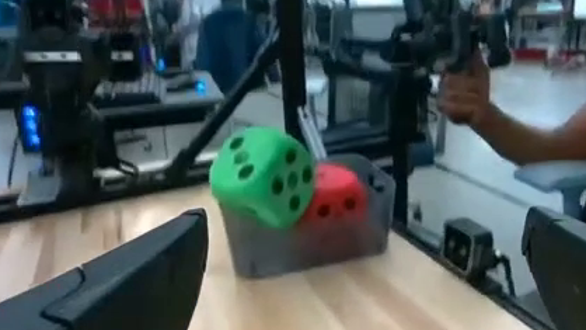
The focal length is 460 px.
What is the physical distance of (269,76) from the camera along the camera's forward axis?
0.82 meters

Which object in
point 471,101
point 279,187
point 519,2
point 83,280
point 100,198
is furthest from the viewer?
point 519,2

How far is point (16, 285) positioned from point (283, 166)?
32.6 centimetres

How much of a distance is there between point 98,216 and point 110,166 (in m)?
0.13

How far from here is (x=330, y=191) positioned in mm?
495

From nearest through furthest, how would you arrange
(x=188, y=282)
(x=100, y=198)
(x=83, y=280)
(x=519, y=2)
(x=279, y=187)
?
(x=83, y=280)
(x=188, y=282)
(x=279, y=187)
(x=100, y=198)
(x=519, y=2)

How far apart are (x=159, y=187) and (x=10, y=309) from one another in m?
0.72

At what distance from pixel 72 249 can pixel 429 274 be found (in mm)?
435

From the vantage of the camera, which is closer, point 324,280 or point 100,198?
point 324,280

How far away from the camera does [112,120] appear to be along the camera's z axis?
1172 mm

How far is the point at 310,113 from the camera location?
0.81 meters

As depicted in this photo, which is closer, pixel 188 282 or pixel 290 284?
pixel 188 282

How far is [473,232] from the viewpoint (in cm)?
43.9

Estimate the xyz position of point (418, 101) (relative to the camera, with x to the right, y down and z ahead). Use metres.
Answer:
(0.254, -0.127, 0.897)

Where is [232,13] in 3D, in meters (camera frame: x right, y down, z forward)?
(-0.449, -1.130, 3.388)

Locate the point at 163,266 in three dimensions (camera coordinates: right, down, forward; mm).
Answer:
(-23, 18, 86)

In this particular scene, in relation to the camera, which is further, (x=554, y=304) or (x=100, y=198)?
(x=100, y=198)

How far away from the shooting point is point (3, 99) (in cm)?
106.0

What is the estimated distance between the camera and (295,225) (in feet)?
1.58

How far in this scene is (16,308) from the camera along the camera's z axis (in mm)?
65

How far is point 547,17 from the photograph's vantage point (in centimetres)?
405.0

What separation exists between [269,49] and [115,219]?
0.36 m

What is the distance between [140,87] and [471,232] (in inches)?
40.25
